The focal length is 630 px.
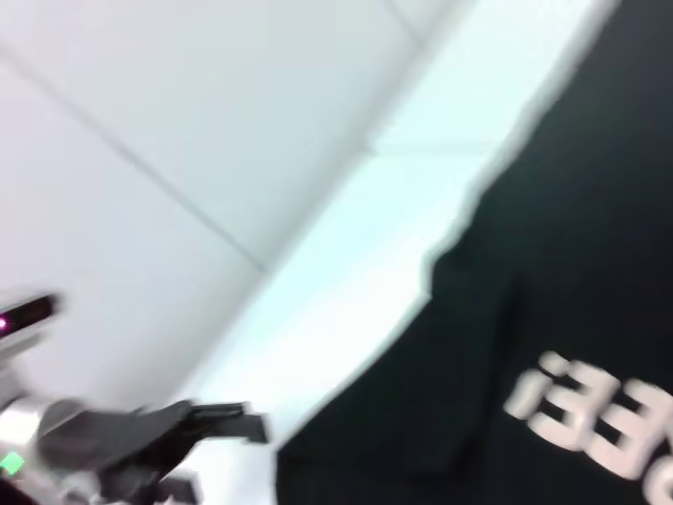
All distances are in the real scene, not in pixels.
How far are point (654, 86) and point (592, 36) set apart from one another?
0.15 meters

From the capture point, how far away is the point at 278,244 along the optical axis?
34.98 inches

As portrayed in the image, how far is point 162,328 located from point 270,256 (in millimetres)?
173

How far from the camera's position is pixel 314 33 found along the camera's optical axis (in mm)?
849

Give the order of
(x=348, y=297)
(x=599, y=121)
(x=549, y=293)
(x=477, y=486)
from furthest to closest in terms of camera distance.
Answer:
(x=348, y=297), (x=599, y=121), (x=549, y=293), (x=477, y=486)

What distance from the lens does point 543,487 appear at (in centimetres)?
37.5

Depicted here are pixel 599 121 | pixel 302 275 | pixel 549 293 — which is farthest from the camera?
pixel 302 275

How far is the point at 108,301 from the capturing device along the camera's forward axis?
0.80 m

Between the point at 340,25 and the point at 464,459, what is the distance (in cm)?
62.7

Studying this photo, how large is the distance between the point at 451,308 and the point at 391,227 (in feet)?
0.63

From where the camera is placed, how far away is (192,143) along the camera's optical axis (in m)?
0.81

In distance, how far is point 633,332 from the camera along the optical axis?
15.94 inches

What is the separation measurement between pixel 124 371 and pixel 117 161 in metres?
0.27

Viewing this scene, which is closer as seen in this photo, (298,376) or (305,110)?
(298,376)

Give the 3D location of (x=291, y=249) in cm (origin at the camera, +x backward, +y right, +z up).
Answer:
(-89.1, -7.1, 0.6)

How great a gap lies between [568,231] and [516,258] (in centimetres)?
4.5

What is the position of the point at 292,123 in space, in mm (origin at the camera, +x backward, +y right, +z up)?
(-861, -67, 176)

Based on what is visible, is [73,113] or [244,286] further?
[244,286]

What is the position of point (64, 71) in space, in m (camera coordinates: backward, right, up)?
(-0.726, -0.314, 0.207)

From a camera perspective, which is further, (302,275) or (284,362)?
(302,275)

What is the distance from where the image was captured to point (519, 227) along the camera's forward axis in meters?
0.55

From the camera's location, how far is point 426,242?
0.64m

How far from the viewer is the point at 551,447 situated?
38.9 cm
